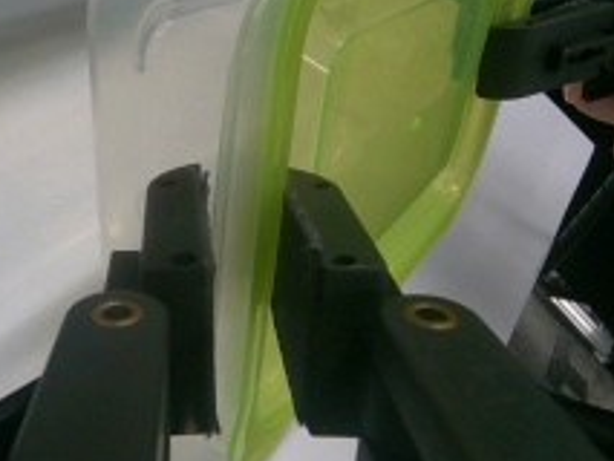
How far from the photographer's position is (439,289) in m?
0.32

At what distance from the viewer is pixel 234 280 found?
0.10 meters

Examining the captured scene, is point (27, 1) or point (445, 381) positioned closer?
point (445, 381)

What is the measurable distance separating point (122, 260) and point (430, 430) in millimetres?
50

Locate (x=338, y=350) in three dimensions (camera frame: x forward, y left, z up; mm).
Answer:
(86, -4, -16)

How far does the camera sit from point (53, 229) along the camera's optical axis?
0.641ft

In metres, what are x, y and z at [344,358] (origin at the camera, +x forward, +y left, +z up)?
(0.087, -0.005, -0.017)

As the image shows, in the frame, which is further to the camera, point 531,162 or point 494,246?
point 531,162

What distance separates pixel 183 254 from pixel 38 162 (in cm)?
14.6

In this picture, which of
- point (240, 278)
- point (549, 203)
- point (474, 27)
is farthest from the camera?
point (549, 203)

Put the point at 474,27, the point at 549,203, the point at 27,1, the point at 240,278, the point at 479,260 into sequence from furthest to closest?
the point at 549,203
the point at 479,260
the point at 27,1
the point at 474,27
the point at 240,278

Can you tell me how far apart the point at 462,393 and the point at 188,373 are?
3.5 cm

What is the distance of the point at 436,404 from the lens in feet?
0.21

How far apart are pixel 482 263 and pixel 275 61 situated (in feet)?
0.91

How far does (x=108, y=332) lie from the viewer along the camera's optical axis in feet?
0.23

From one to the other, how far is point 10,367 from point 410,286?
189 mm

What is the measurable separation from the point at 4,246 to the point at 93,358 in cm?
13.7

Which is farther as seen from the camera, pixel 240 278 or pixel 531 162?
pixel 531 162

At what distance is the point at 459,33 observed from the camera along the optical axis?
198mm

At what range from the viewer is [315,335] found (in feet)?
0.28

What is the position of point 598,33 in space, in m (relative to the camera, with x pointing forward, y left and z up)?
(0.205, -0.086, 0.059)

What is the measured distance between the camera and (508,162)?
1.427 feet

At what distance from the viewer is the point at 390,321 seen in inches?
3.10
